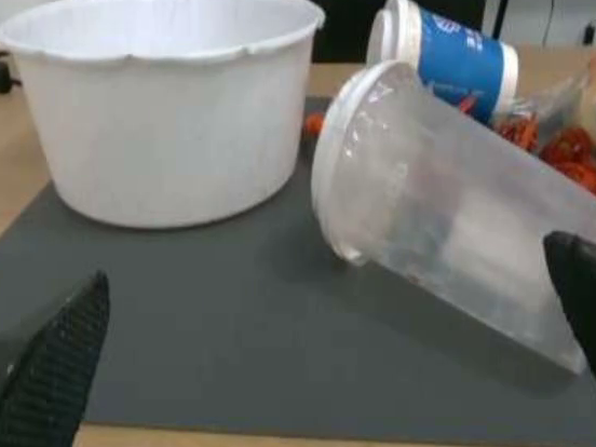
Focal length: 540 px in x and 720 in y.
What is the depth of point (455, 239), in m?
0.241
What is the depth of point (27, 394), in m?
0.086
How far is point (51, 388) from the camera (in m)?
0.094
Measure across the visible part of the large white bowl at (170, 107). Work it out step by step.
Actual size: about 17.5 cm
Edges: (30, 107), (302, 107)
Size in pixels = 302 - 30 = 272 px
